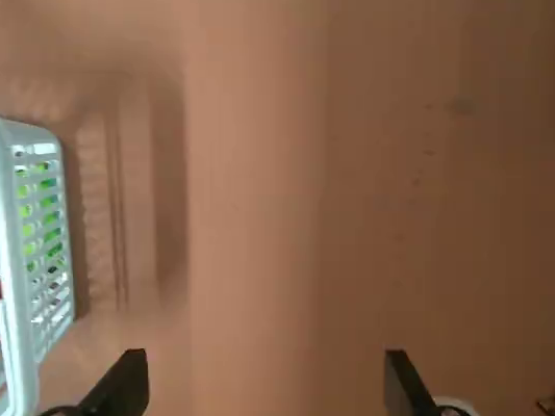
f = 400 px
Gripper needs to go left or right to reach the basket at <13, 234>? left
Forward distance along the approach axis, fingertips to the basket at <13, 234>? ~17.1 centimeters
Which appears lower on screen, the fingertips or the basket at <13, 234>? the fingertips
